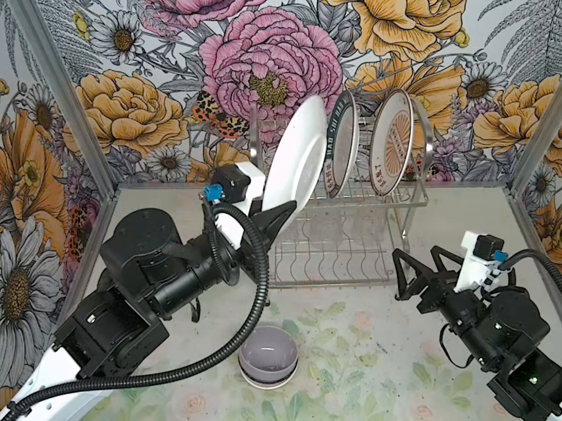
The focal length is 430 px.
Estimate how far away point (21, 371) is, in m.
0.88
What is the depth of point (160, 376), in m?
0.37
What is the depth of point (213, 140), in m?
1.17
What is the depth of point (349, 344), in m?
0.93
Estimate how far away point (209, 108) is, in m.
1.10
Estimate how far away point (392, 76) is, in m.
1.03
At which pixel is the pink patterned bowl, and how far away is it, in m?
(258, 385), 0.807 m
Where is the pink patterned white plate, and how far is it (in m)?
(389, 140), 0.863 m
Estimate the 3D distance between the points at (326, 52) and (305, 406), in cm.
77.1
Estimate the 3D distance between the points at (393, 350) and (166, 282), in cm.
64.0
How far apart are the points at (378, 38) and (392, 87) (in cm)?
13.1
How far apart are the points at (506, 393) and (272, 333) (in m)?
0.45
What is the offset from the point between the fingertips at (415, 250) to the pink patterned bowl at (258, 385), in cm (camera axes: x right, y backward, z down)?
-26.9, -9.3, 26.0
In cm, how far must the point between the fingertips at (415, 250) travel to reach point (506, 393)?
24.9
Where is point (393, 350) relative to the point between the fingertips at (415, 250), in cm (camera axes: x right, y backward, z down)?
1.2, -21.2, 22.9
